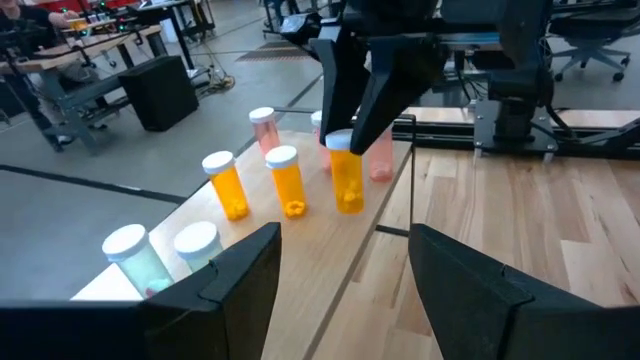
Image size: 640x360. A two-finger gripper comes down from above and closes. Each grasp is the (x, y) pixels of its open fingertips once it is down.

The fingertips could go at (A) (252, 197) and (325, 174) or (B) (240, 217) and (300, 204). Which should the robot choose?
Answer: A

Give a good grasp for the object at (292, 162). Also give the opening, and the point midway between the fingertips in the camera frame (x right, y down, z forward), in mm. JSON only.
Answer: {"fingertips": [[261, 190], [314, 176]], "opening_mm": 49, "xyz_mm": [-30, 0, 288]}

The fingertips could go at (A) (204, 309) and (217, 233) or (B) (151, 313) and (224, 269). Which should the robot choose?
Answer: A

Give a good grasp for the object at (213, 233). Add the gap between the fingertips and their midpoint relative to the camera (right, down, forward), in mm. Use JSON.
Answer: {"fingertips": [[176, 287], [244, 249]], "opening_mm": 49, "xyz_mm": [-74, 57, 218]}

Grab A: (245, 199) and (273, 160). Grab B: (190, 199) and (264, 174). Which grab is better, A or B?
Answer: B

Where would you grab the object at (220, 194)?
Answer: [[202, 196], [253, 177]]

